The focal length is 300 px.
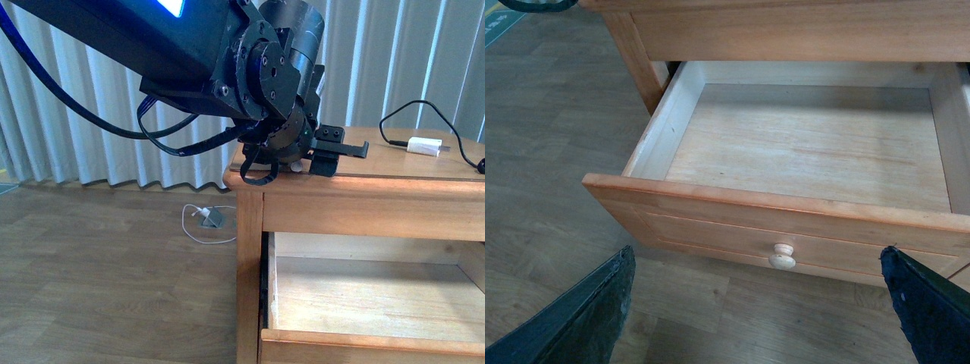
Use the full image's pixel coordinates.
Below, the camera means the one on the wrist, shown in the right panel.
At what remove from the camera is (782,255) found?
273 mm

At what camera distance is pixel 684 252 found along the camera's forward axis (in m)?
0.38

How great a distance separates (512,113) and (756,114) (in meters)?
1.08

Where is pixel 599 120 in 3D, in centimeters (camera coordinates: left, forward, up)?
(43.0, 101.0, 22.1)

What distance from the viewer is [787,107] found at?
0.44 metres

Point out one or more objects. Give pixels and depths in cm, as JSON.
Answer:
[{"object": "drawer", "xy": [735, 228], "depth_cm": 27.7}]

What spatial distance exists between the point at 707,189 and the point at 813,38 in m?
0.20

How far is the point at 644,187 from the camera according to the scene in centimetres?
26.2

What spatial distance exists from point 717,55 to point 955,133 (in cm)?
27.9

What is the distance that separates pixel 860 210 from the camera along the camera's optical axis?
21.6cm

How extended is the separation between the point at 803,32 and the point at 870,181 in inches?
7.12

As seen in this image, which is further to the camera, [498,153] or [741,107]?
[498,153]

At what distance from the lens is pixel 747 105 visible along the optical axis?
0.45 m

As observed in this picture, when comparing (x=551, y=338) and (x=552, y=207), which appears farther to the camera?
(x=552, y=207)

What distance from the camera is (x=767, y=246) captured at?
0.967 ft

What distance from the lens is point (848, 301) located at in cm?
56.6

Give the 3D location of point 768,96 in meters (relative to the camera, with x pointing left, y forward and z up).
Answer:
(-0.062, 0.455, 0.135)

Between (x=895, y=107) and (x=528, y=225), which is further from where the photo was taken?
(x=528, y=225)
